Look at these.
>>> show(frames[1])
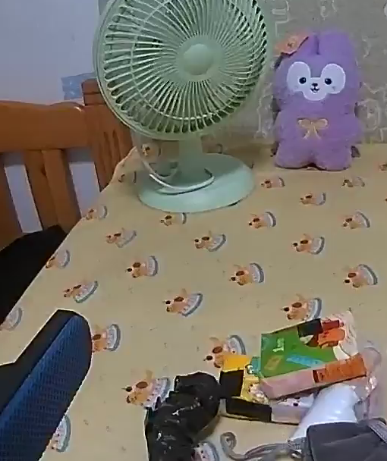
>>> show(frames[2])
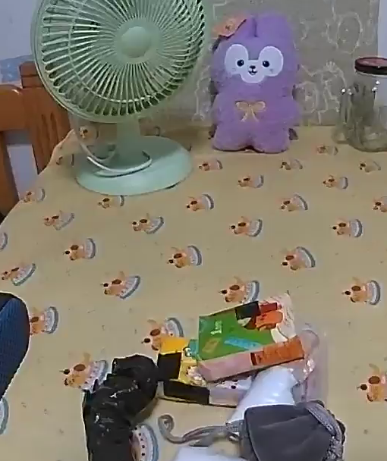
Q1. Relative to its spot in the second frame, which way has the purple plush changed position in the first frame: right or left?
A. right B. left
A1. A

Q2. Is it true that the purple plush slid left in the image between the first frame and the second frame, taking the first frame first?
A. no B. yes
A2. B

